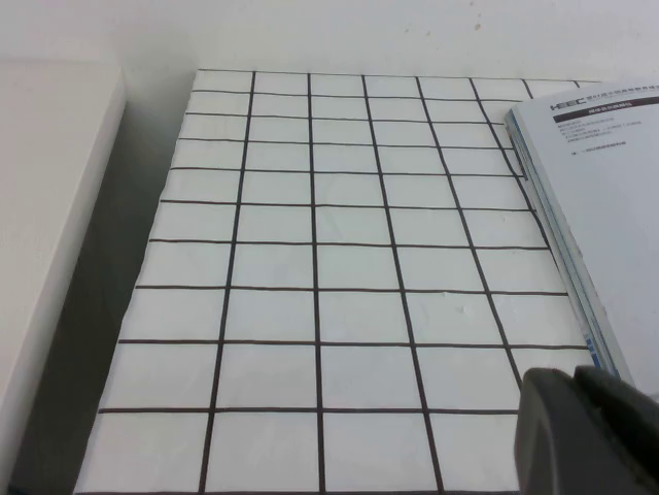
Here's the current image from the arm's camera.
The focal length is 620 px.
What's the distance from my viewpoint to point <104, 228>?
A: 236.3 cm
B: 430.4 cm
C: 129.8 cm
D: 71.3 cm
D
From this vantage point, how far off is point <387, 455>?
A: 61.1 cm
B: 28.4 cm
B
What's the range from the camera to point <230, 231>?
A: 86.4 cm
B: 393.6 cm
C: 184.4 cm
D: 40.5 cm
D
